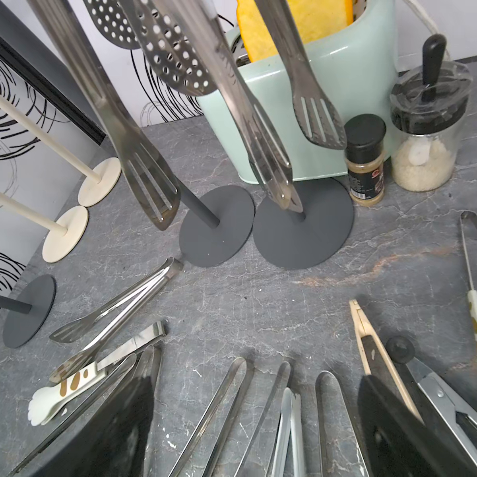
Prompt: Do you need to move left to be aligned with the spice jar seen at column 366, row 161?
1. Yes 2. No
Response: 2

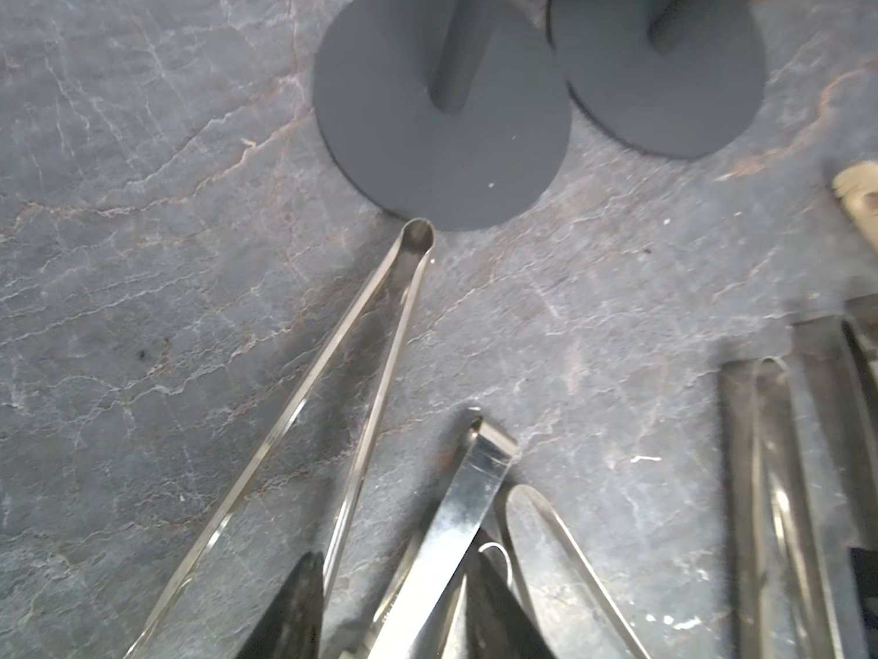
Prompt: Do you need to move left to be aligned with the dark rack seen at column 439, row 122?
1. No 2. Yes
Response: 1

